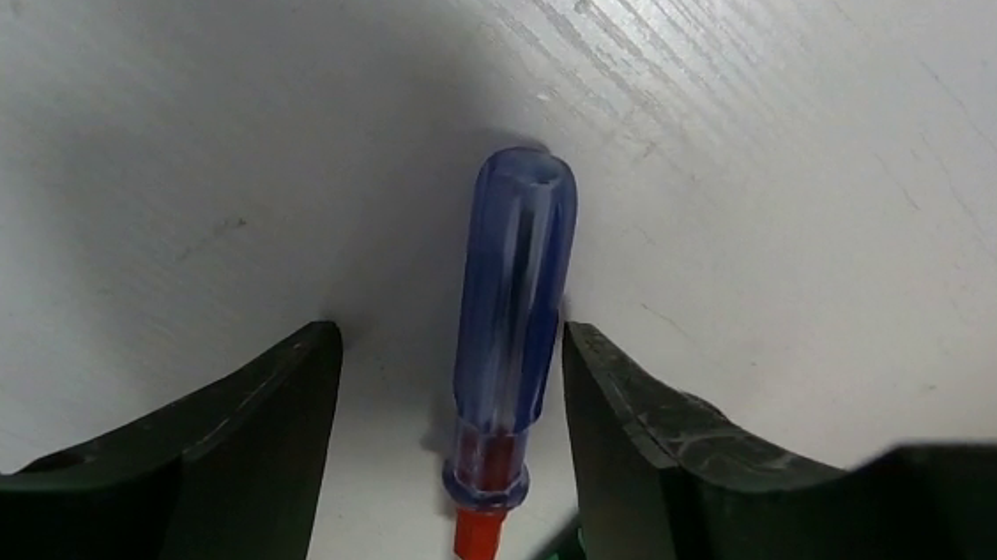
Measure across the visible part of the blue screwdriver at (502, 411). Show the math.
Real size ~ 1.8 cm
Edges: (454, 405), (538, 416)
Apparent size = sqrt((538 - 454)**2 + (416 - 405)**2) = 85 px
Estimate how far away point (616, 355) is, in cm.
11.9
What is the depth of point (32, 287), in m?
0.137
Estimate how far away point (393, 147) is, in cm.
13.1
